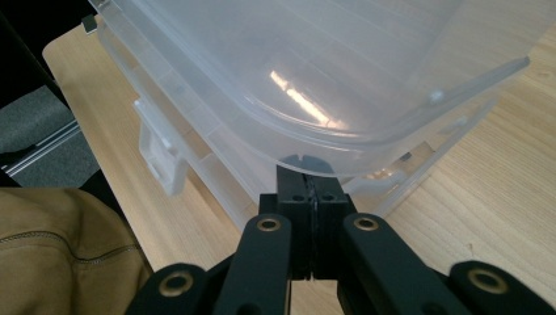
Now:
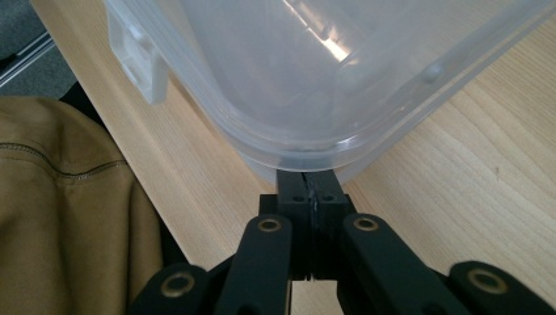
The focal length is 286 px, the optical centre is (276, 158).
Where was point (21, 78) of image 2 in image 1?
[36, 165]
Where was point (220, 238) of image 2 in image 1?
out of view
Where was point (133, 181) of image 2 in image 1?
[142, 265]
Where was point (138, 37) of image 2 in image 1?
[168, 146]
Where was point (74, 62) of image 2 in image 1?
[102, 158]
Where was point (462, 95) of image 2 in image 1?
[431, 181]
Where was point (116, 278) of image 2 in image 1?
out of view
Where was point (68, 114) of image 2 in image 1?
[89, 203]
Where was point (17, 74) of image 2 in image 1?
[33, 162]
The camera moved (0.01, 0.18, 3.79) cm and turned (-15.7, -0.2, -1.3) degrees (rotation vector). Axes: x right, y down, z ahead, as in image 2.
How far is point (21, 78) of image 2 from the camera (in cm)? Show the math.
Same point in image 1: (36, 165)
Lens distortion: small
Without the rotation = (36, 165) rotated by (15.7, 0.2, 1.3) degrees = (30, 79)
Shift in x = 30 - 21 = 9 px, too small to triangulate
Depth ≈ 111.9 cm
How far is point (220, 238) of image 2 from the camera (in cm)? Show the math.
Same point in image 1: out of view, so can't triangulate
Depth ≈ 22.0 cm
